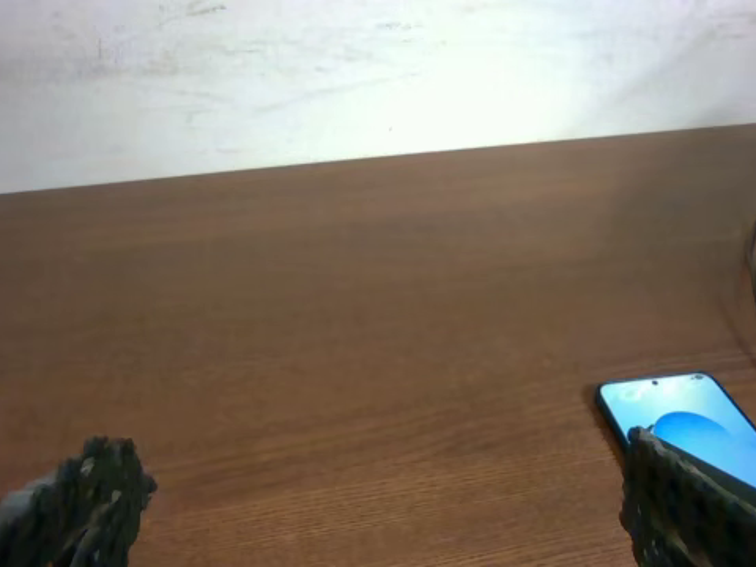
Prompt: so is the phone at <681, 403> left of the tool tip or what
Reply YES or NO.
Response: NO

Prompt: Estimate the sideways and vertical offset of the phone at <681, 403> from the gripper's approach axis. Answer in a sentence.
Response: Aligning the claw with the phone at <681, 403> in the gripper's own frame takes 6.8 inches right and 4.8 inches down.

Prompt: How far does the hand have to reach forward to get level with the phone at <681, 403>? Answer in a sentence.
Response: Measured along the approach axis, the fingertips are short of the phone at <681, 403> by 6.5 inches.

